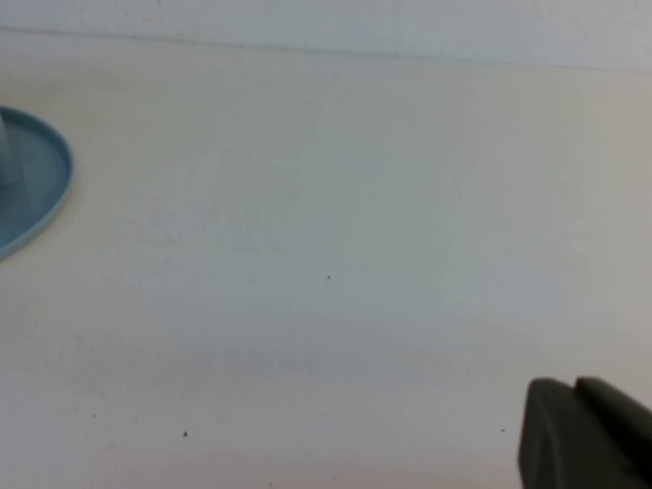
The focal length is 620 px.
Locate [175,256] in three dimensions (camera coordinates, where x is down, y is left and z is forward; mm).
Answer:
(-1, 85, 353)

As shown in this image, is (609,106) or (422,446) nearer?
(422,446)

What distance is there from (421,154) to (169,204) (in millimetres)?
188

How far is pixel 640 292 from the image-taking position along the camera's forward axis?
14.23 inches

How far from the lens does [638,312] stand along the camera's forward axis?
1.148ft

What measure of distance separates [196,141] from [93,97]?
0.316 ft

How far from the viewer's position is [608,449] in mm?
89

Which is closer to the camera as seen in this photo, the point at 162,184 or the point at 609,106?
the point at 162,184

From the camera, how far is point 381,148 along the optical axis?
0.460 m

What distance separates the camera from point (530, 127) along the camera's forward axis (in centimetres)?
49.9

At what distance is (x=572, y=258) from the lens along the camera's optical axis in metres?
0.379

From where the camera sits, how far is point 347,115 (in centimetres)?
49.0

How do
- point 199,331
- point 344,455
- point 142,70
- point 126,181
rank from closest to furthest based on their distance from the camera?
1. point 344,455
2. point 199,331
3. point 126,181
4. point 142,70

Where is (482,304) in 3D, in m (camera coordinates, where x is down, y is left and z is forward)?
(0.026, -0.088, 0.344)

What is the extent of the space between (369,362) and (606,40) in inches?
17.29

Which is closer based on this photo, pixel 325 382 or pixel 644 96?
pixel 325 382

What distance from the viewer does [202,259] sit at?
13.89 inches

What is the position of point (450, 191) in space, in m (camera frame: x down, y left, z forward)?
(-0.046, -0.087, 0.425)

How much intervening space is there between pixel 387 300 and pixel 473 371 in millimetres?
60

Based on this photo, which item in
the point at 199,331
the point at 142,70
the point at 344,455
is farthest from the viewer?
the point at 142,70

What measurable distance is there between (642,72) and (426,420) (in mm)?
472

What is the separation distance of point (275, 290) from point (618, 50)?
1.450 feet

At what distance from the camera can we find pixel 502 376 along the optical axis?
1.008 feet
